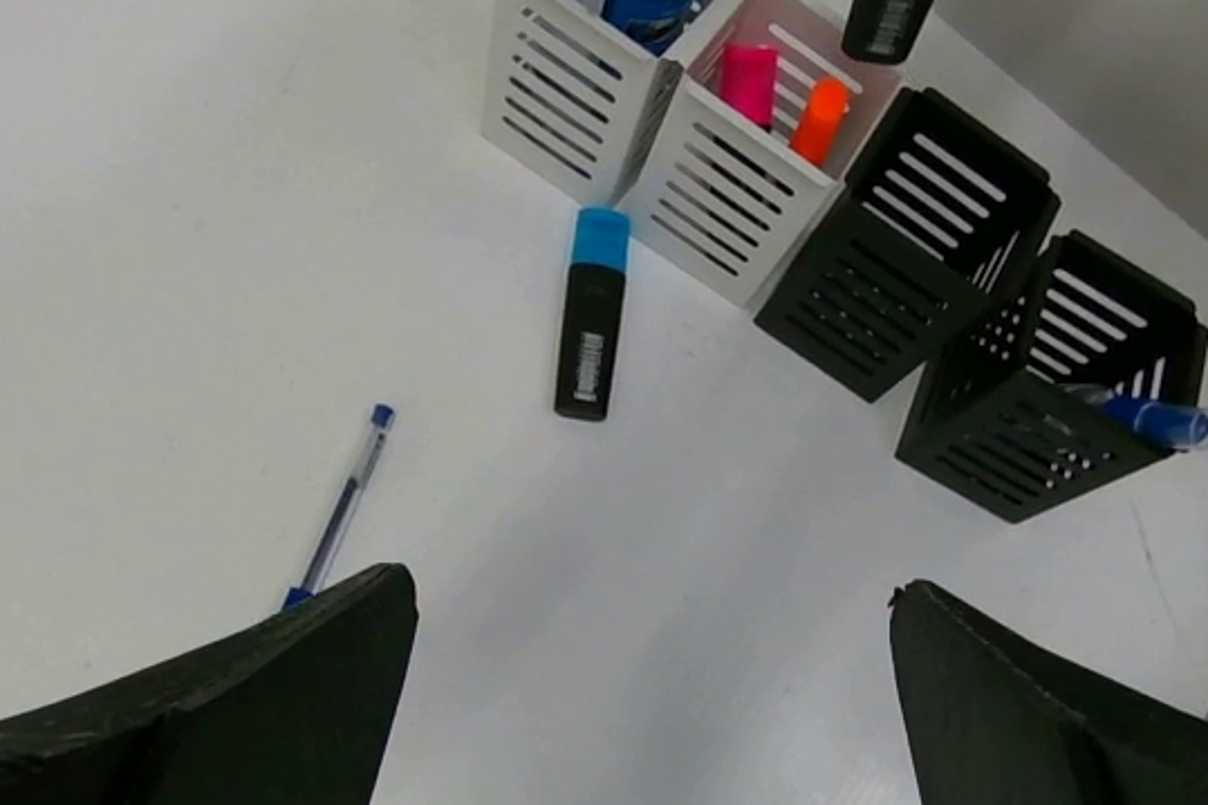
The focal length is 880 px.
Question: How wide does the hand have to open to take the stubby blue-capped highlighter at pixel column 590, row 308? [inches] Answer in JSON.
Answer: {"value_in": 1.0}

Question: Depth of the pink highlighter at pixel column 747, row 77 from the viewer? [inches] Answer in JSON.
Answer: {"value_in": 15.7}

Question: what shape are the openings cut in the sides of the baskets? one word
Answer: slots

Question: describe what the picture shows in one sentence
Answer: A gripper's two dark fingers over a white table with a pen and a blue-capped marker lying on it, next to a row of white and black slotted baskets holding a few more pens and markers.

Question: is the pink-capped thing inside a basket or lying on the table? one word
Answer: basket

